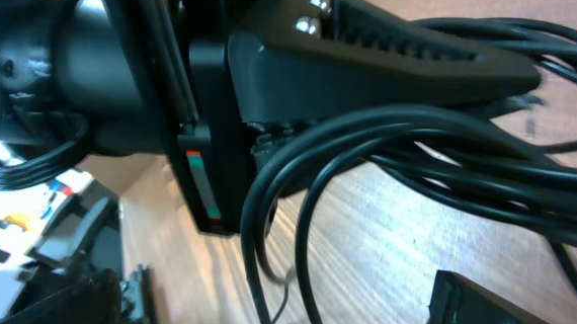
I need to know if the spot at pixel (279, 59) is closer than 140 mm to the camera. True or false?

True

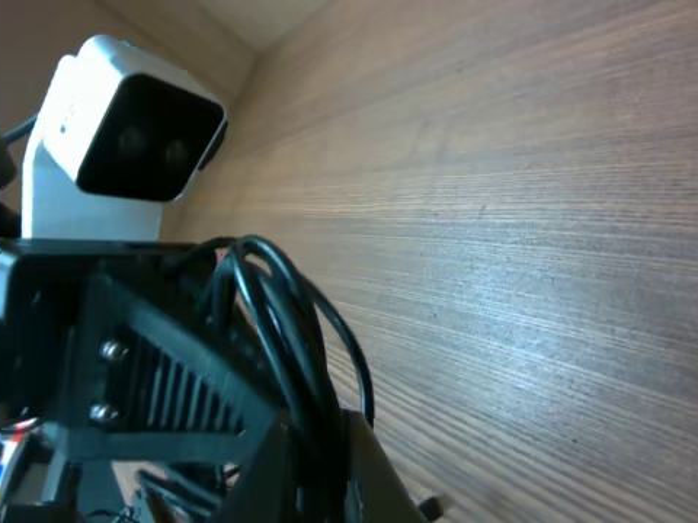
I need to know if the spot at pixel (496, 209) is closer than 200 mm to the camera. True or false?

False

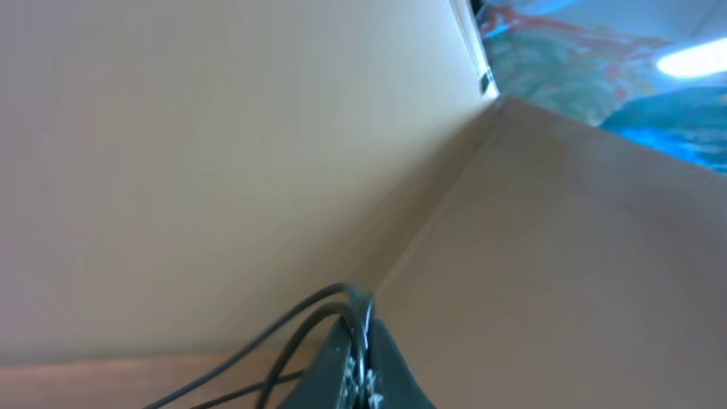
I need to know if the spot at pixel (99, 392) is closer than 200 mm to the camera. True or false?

False

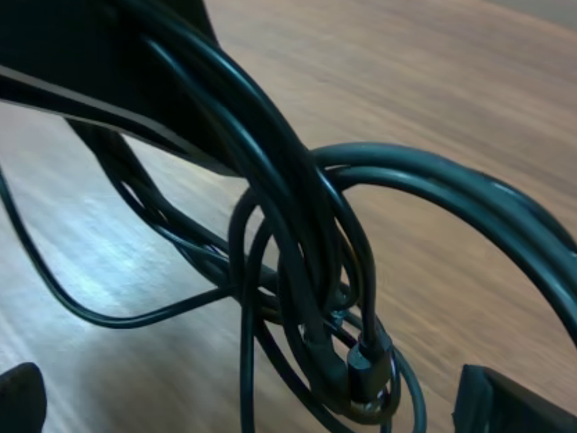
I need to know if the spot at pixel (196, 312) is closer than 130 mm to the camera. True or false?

False

